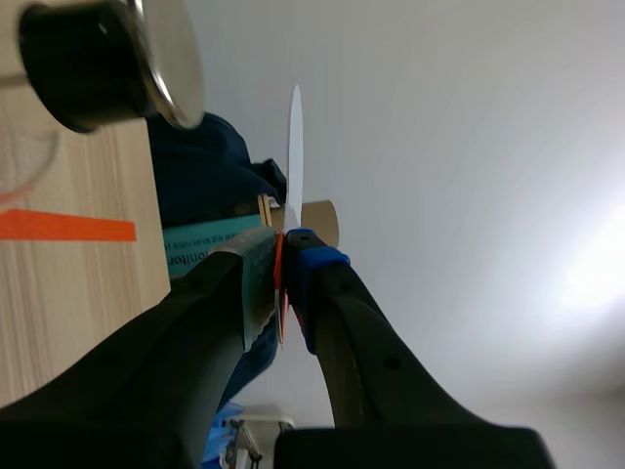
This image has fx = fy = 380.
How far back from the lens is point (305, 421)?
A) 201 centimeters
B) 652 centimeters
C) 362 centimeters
A
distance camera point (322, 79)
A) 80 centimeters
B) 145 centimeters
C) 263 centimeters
A
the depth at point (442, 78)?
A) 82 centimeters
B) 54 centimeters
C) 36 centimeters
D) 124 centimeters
A
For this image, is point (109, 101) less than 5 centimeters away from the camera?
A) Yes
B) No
B
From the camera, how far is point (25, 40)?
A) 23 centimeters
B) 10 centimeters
B
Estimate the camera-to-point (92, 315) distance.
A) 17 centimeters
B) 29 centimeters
B
